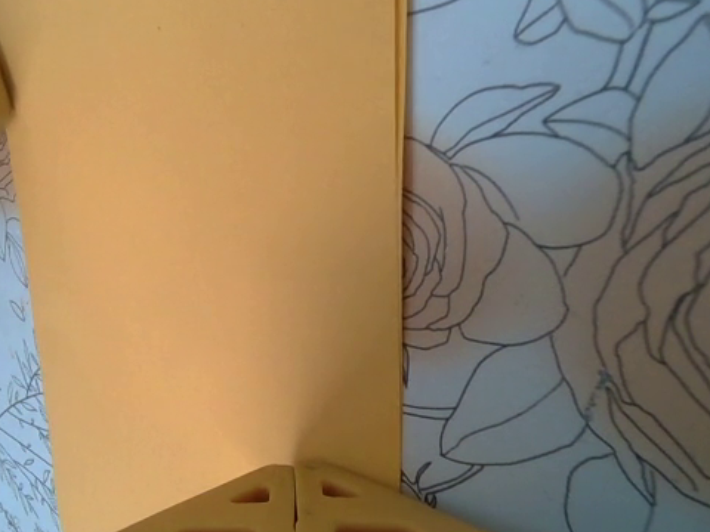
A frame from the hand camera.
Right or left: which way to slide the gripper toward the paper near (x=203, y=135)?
Left
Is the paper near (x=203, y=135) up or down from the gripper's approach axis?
Up
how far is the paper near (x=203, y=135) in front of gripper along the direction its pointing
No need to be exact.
2 cm
